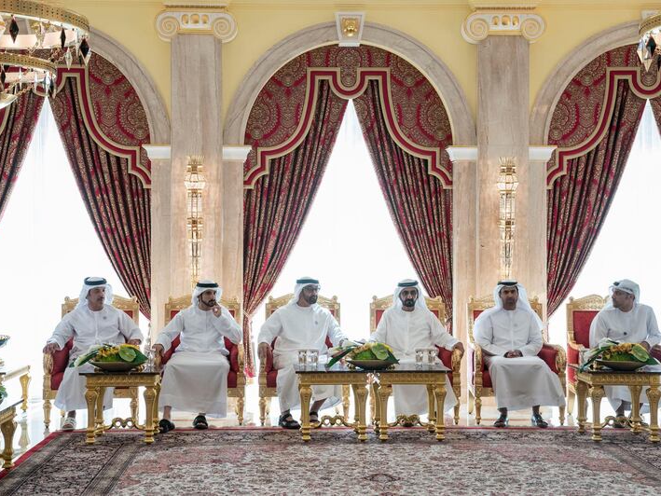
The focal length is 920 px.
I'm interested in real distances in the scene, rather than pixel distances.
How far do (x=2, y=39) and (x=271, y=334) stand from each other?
3104mm

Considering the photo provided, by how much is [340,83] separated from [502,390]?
3.56 meters

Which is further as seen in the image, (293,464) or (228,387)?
(228,387)

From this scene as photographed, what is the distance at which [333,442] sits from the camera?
6684mm

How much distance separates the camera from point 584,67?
9142 millimetres

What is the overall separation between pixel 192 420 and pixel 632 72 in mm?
5479

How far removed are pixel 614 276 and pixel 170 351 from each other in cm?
464

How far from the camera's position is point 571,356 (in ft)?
26.9

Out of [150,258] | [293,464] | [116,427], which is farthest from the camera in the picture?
[150,258]

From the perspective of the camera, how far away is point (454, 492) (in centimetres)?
534

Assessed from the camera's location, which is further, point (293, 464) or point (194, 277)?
point (194, 277)

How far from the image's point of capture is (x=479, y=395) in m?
7.56

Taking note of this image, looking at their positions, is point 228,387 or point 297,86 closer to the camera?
point 228,387

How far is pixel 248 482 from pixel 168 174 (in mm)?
3953

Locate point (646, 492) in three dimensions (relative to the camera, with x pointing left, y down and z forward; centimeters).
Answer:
(-183, 142, 533)

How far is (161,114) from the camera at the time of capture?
8692 millimetres

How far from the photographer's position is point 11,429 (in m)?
6.02

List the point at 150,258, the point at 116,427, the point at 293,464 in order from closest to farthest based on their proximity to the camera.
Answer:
1. the point at 293,464
2. the point at 116,427
3. the point at 150,258

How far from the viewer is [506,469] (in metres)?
5.86

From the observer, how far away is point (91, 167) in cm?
913

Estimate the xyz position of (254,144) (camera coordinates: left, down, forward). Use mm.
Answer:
(760, -1033, 9166)

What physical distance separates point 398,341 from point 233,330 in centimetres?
140

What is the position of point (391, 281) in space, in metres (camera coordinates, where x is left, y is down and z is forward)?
(-0.62, 0.34, 9.40)
